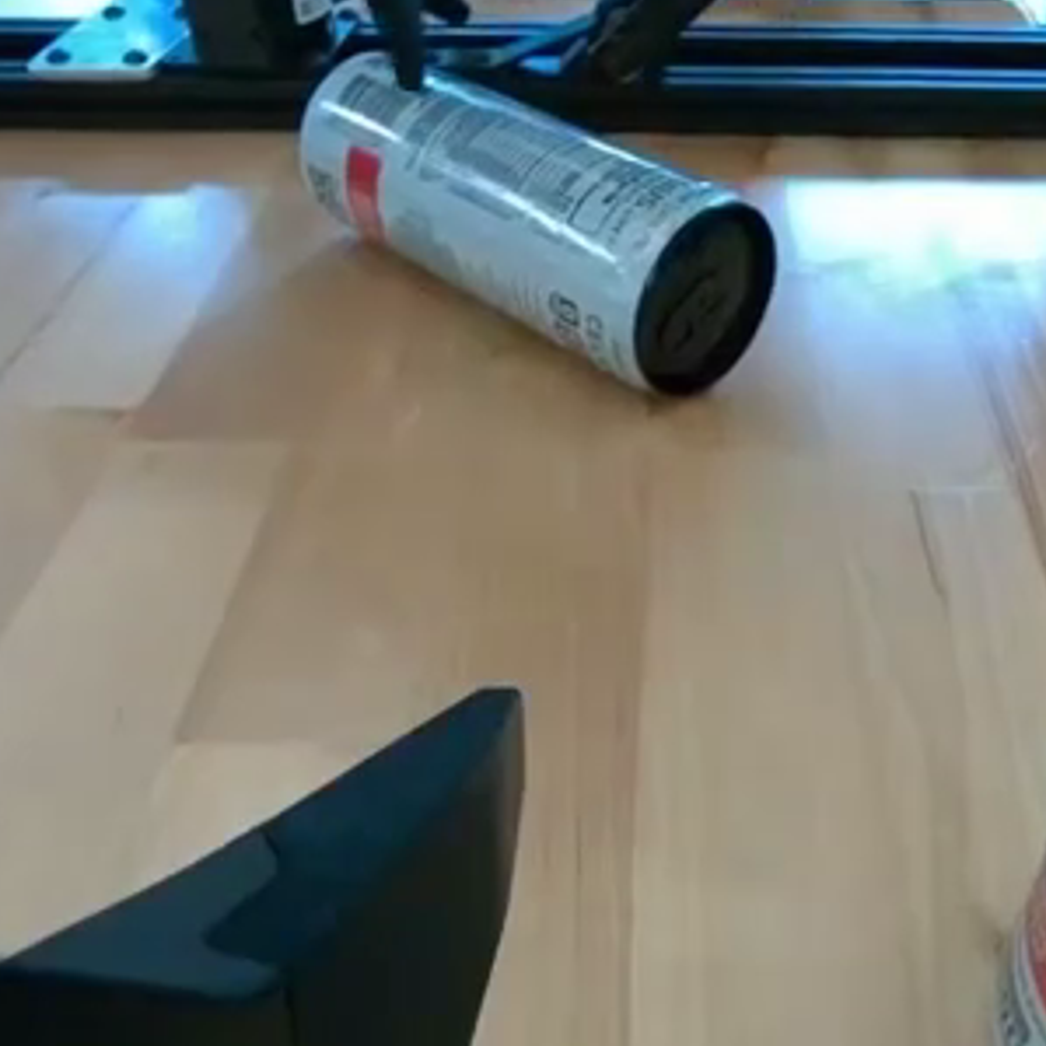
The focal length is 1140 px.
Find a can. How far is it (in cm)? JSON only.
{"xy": [613, 250], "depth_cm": 28.6}
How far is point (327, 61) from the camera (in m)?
0.45
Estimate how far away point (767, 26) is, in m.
0.48
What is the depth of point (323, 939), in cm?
6.2
